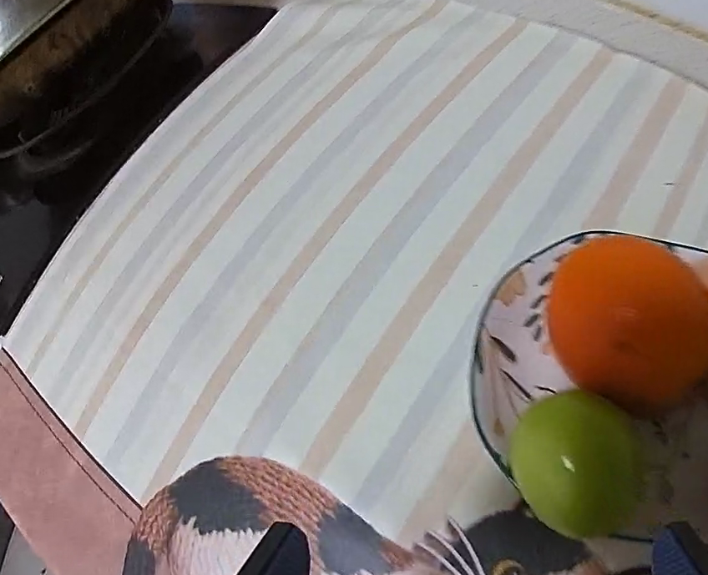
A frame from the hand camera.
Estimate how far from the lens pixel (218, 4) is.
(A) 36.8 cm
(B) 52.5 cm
B

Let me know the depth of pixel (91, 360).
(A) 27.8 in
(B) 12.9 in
B

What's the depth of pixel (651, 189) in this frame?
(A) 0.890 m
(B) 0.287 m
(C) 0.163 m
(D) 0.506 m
B

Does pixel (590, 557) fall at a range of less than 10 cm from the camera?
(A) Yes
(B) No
B

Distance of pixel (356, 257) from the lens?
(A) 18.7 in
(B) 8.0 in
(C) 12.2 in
C

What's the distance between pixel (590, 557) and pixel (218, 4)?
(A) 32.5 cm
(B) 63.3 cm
B

